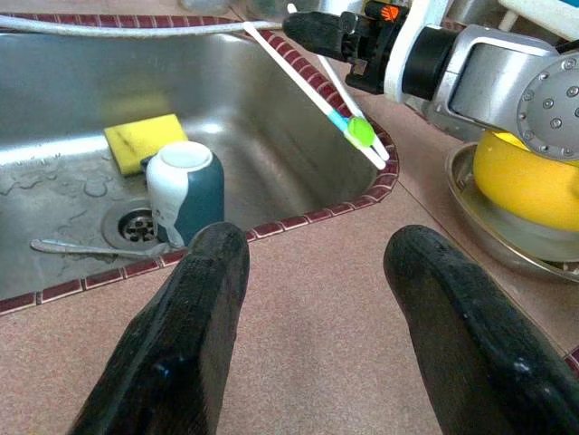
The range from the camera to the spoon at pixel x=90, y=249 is 37.1 cm.
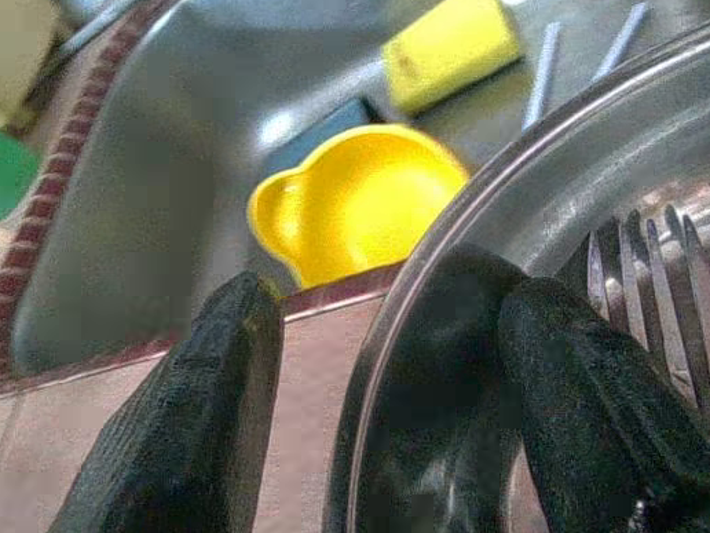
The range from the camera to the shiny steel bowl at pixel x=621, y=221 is 11.9 cm.
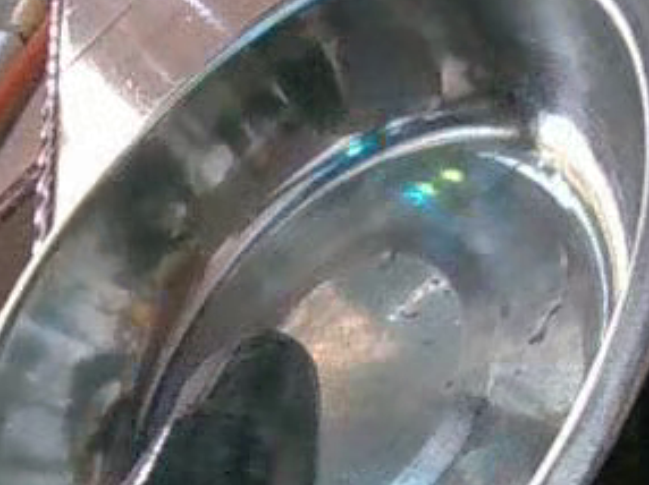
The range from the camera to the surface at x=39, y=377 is 19.6 cm.
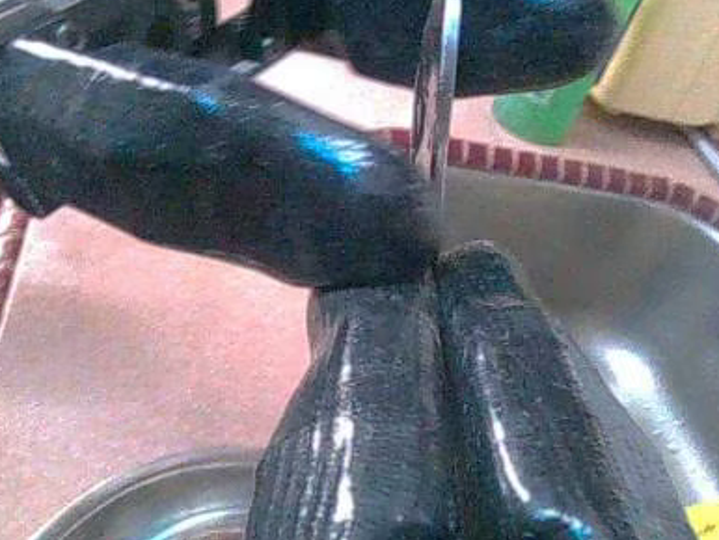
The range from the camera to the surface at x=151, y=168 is 9.5 cm.
